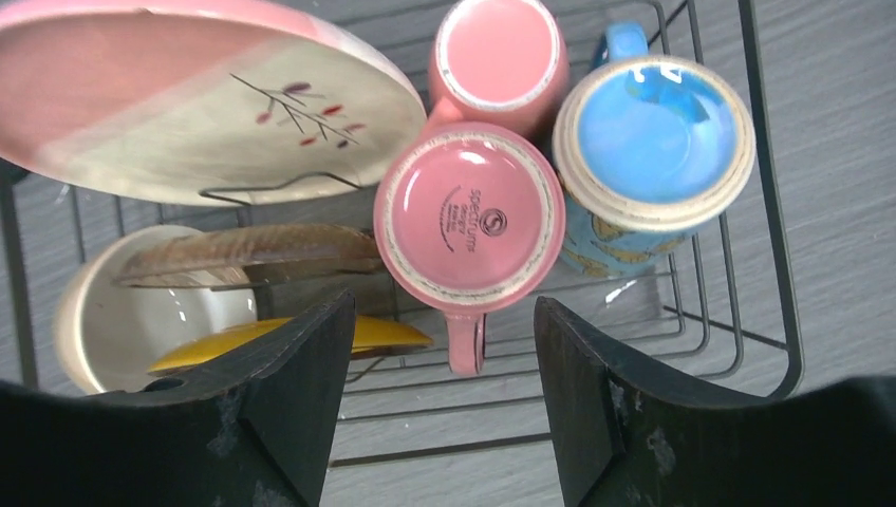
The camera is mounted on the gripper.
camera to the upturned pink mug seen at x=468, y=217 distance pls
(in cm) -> 20.3 centimeters.
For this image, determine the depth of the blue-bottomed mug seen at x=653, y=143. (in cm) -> 19.3 centimeters.
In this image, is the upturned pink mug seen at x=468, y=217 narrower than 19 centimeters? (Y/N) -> Y.
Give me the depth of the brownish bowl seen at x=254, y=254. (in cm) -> 20.2 centimeters.
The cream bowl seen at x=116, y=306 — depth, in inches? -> 9.8 inches.
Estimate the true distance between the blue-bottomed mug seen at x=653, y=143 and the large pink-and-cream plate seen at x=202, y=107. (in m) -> 0.208 meters.
